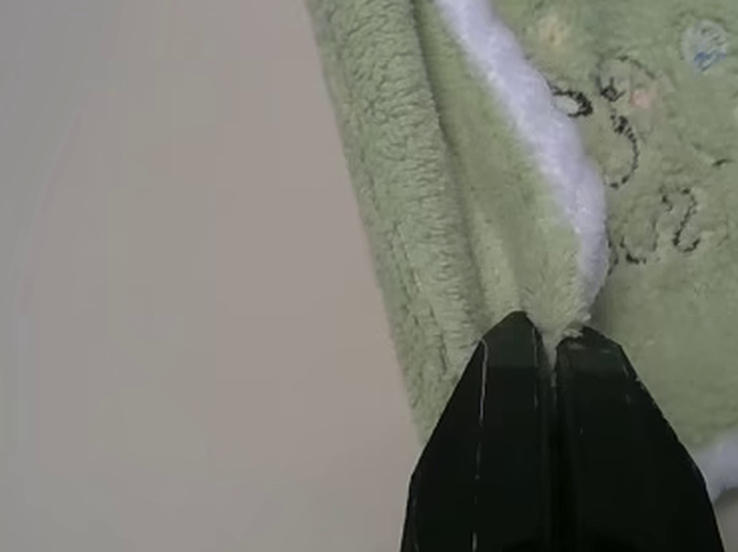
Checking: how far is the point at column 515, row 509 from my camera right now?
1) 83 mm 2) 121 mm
1
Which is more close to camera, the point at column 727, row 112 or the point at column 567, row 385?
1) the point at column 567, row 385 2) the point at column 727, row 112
1
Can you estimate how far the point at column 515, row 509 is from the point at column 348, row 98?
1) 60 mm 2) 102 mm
2
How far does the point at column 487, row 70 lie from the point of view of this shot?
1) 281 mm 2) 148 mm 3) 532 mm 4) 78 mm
2
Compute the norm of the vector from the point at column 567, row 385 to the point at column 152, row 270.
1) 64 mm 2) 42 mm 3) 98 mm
3
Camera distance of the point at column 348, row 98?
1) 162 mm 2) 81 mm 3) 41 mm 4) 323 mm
1
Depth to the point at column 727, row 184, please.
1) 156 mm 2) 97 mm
1
